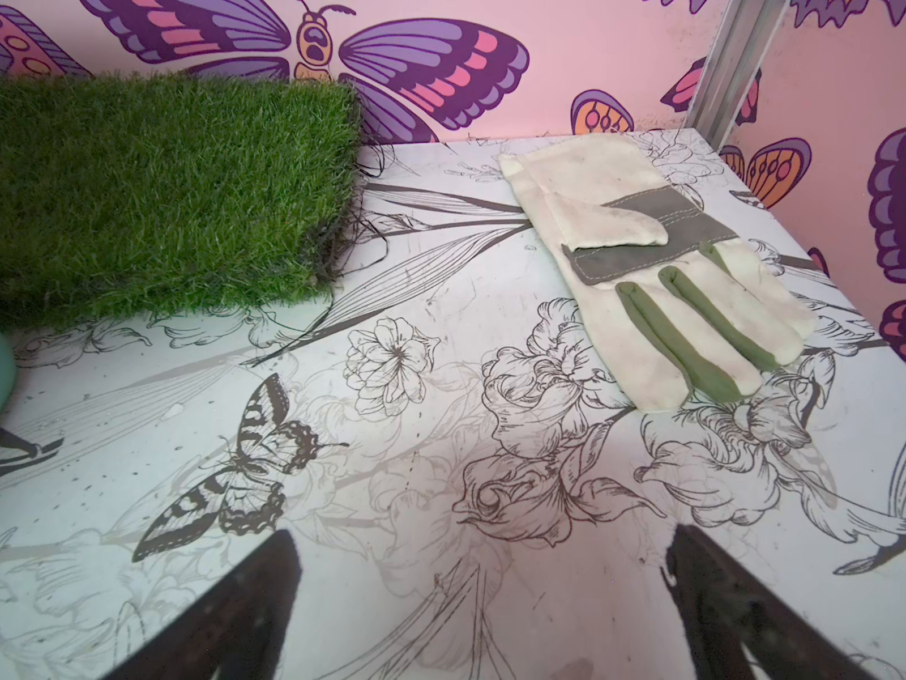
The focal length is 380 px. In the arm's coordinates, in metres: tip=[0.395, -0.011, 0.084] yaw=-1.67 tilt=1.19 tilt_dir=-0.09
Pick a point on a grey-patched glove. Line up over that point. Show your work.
Grey-patched glove: at (673, 264)
Spot straight below the gripper: (488, 607)
Error right in the picture ≈ 0.121 m
Error up in the picture ≈ 0.175 m
Picture right, in the arm's axes = (cos(yaw), sin(yaw)) = (cos(-1.67), sin(-1.67)) = (-0.099, -0.995)
Picture up, in the arm's axes = (-sin(yaw), cos(yaw)) = (0.995, -0.099)
Move = error right × picture right + error up × picture up = 0.121 × (-0.099, -0.995) + 0.175 × (0.995, -0.099) = (0.162, -0.138) m
Target = tip + move = (0.395, -0.011) + (0.162, -0.138) = (0.557, -0.149) m
Distance to move = √(0.162² + (-0.138)²) = 0.213 m
Already lined up (within 0.02 m)? 0.213 ≥ 0.02, so no
